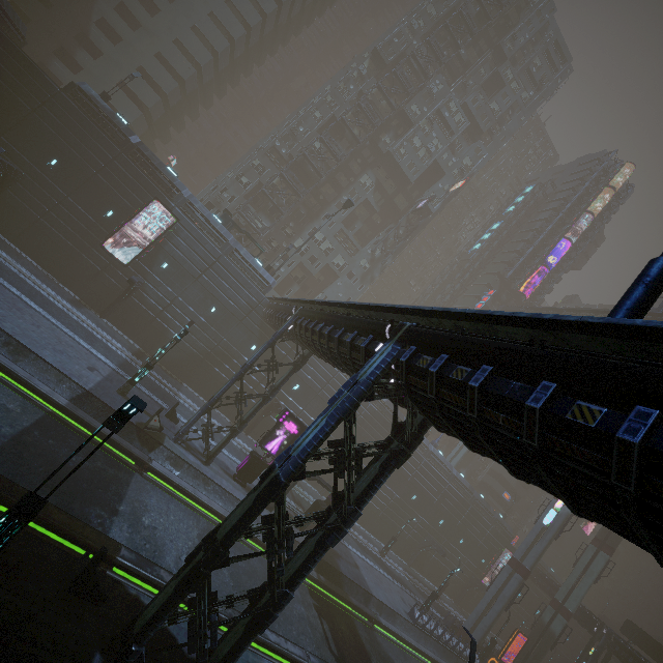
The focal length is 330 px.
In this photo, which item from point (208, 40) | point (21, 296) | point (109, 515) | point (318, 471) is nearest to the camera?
point (318, 471)

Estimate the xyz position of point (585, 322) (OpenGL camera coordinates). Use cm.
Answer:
(403, 14, -525)

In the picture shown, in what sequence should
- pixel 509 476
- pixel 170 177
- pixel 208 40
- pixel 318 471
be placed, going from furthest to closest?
pixel 509 476, pixel 208 40, pixel 170 177, pixel 318 471

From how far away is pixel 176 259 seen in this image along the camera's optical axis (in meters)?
32.0

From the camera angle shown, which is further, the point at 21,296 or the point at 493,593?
the point at 493,593

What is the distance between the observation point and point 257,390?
1415 inches

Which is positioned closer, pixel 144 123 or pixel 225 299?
pixel 225 299

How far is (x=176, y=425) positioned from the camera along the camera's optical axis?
23500 mm

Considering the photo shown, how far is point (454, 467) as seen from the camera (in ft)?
164

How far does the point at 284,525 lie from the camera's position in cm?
940

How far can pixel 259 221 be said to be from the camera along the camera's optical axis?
45406mm

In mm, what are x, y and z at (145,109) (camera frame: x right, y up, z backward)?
(-24225, 28949, -43188)

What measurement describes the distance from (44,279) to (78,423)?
56.1ft

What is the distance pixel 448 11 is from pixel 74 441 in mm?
75852

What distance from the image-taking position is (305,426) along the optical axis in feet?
81.4

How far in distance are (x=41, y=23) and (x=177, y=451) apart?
51.2 meters

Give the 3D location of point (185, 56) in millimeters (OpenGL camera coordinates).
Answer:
(-18839, 35599, -42906)

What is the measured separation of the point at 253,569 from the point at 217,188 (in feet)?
144

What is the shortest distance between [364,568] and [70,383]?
27.8 metres

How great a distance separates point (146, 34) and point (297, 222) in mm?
28396

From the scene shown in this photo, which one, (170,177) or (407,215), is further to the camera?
(407,215)

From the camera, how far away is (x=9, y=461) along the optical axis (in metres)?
12.2

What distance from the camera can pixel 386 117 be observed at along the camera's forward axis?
49719mm
